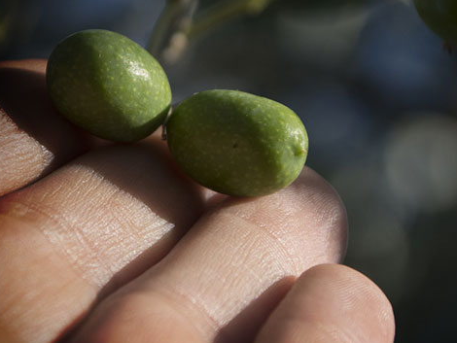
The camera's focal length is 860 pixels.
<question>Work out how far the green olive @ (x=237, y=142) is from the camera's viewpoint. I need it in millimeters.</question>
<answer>Around 135 mm.</answer>
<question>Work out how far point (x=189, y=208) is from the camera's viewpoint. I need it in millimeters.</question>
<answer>Around 154 mm.</answer>
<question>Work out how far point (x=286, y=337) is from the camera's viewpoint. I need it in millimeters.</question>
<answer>Around 130 mm.</answer>
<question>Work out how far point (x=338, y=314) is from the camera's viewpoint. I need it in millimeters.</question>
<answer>Around 133 mm.</answer>
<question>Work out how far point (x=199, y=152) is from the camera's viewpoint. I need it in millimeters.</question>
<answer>Around 138 mm.</answer>
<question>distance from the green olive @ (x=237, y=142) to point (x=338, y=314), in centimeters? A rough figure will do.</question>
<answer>Around 3 cm.</answer>
